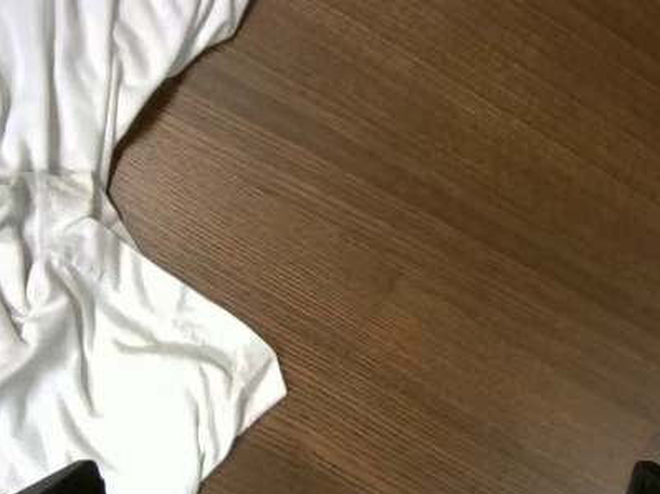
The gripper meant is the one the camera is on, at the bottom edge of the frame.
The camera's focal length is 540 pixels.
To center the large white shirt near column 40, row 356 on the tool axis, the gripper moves 13 cm left and 4 cm down.
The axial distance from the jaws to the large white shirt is 11 cm.
